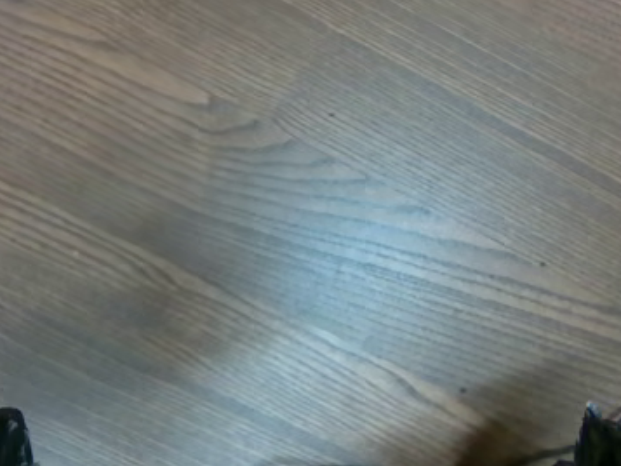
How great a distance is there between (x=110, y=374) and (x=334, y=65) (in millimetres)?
281

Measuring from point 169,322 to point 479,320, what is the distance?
0.773ft

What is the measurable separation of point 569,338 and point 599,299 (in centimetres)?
4.0

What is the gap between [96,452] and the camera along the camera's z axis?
396mm

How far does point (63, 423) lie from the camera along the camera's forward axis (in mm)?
394

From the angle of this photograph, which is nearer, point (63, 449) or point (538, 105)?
point (63, 449)

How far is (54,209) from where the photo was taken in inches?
15.71

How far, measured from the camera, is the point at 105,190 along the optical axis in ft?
1.33

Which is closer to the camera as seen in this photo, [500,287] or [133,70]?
[133,70]

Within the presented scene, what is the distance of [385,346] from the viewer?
1.405 ft

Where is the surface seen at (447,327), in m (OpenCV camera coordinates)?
(0.106, 0.074, 0.436)

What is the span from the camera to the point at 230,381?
41.1 centimetres

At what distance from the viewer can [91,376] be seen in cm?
39.8

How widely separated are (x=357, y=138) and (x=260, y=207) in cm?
9.1

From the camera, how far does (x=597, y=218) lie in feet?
1.50

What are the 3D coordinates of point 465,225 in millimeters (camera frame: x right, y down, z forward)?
(121, -6, 441)

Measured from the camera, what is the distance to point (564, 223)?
0.45m

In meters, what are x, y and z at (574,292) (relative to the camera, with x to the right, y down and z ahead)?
(0.213, 0.048, 0.452)

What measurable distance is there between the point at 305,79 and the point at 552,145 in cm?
20.5

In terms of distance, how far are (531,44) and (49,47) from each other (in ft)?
1.21

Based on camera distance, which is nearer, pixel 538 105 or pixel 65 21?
pixel 65 21
